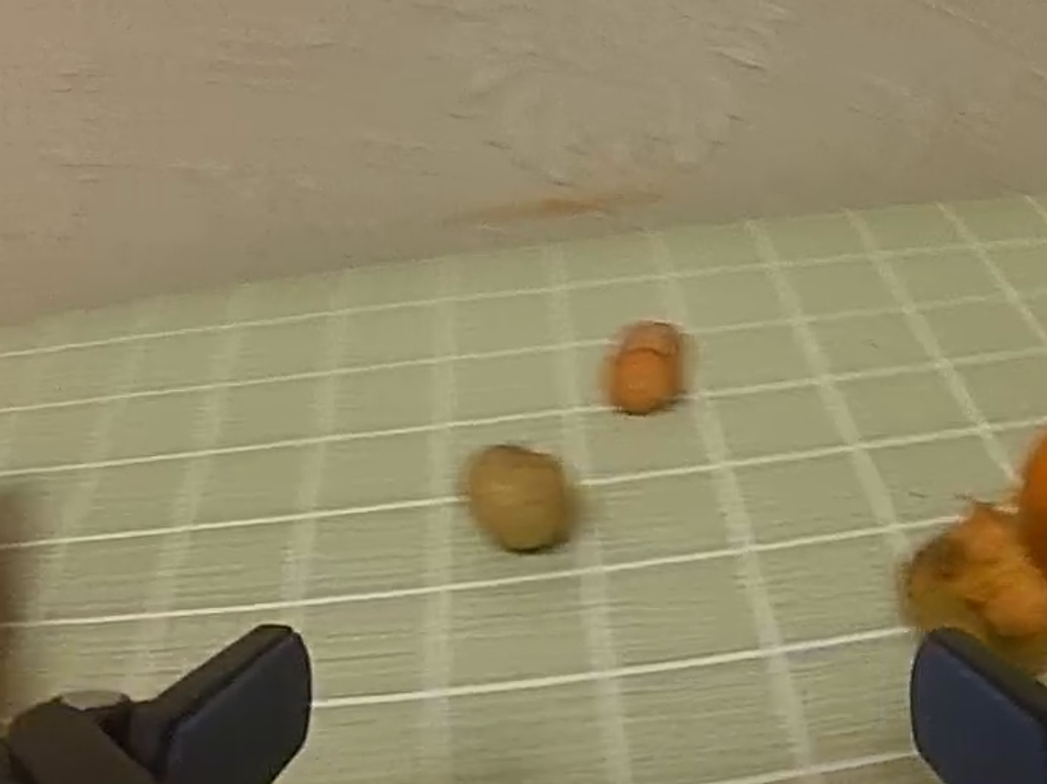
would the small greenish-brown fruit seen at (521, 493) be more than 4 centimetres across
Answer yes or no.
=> no
